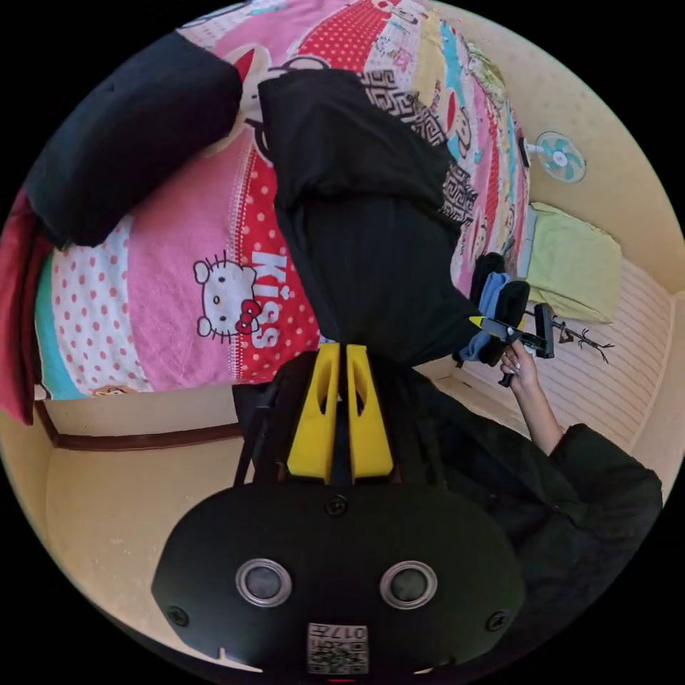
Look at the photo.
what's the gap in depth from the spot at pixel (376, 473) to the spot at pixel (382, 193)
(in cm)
17.2 cm
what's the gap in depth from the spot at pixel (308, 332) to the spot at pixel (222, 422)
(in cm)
70.3 cm
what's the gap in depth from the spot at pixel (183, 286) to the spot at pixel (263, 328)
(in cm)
7.2 cm
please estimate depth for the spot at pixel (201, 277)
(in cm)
16.3 cm
